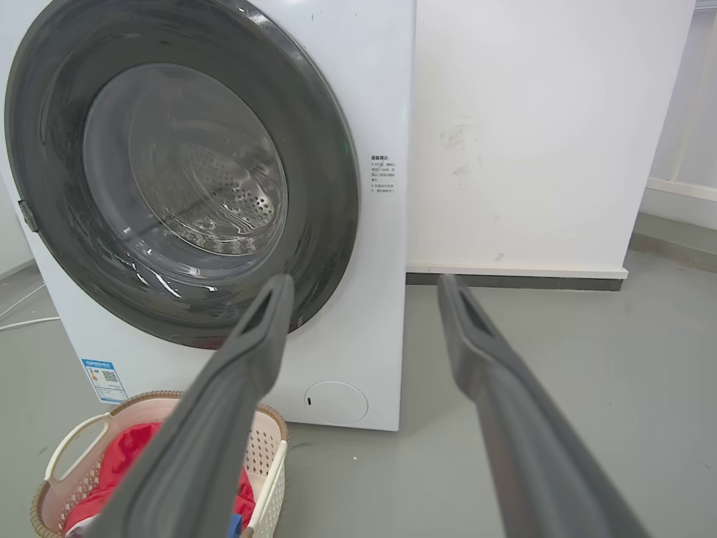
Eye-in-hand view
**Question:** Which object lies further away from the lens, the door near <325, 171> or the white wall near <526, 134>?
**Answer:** the white wall

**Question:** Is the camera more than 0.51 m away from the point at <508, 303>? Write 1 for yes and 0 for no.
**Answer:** 1

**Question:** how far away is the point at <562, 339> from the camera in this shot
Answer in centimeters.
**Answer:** 94.1 cm

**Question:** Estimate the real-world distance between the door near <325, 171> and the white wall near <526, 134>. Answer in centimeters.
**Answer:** 76.9 cm

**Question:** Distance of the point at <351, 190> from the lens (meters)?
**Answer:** 0.430 m

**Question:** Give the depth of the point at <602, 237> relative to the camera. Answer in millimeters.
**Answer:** 1068 mm

